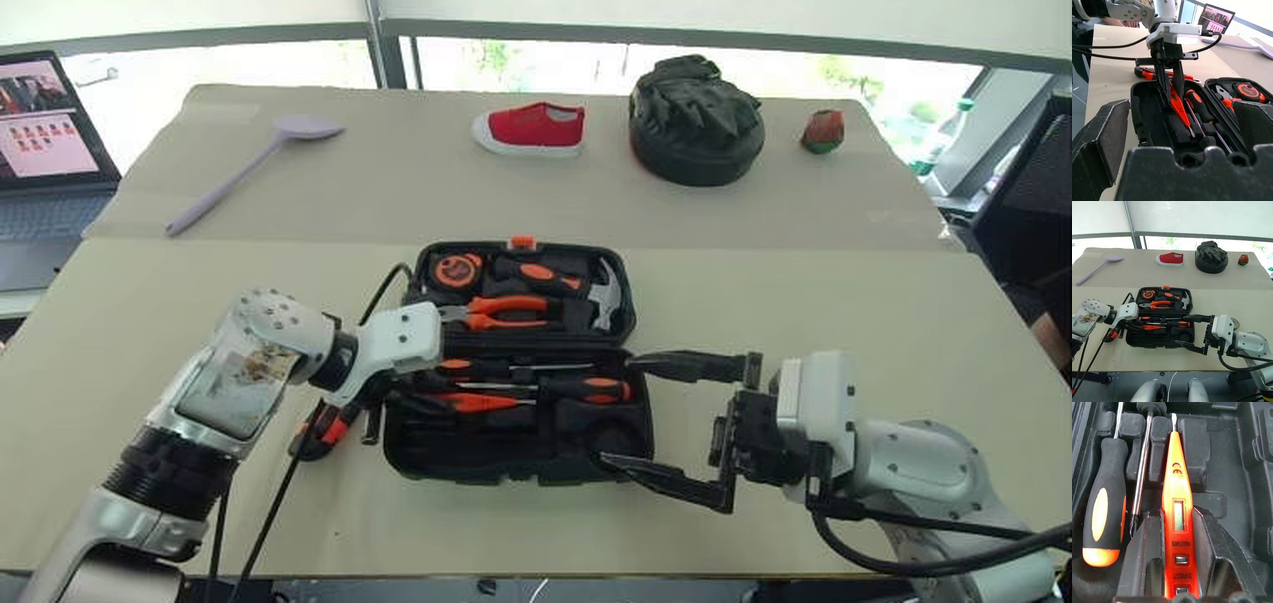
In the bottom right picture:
Operator: What's the spatial distance between the spot at pixel x=1167, y=500 and the all-orange-red screwdriver seen at x=1175, y=507?
Robot: 6 mm.
Operator: What distance is the spot at pixel x=1098, y=469 from the camera at?
Robot: 107 mm.
Operator: What is the depth value of the all-orange-red screwdriver seen at x=1175, y=507?
Robot: 89 mm.
Operator: How far from the spot at pixel x=1222, y=515 is the spot at pixel x=1130, y=460?
Robot: 73 mm.
